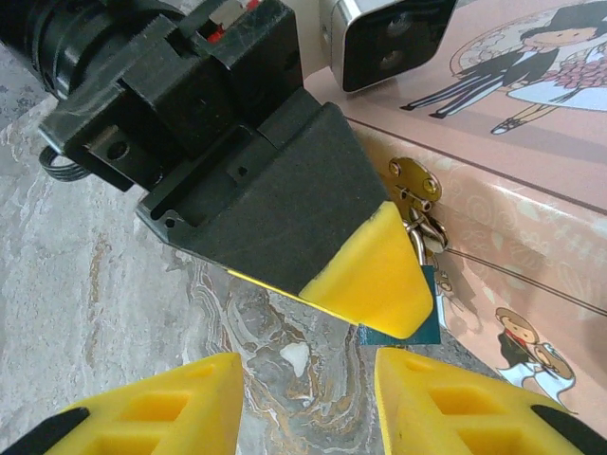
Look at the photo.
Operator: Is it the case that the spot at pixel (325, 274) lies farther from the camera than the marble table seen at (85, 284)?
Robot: no
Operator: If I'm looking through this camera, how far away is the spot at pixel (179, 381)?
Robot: 7 centimeters
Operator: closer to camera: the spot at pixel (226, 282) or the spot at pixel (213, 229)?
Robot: the spot at pixel (213, 229)
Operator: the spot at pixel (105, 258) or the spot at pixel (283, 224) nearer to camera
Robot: the spot at pixel (283, 224)
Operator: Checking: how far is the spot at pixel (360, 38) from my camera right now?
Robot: 12 centimeters
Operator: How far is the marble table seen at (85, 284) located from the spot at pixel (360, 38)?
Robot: 32 centimeters
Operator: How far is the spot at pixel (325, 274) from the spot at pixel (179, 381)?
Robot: 5 centimeters
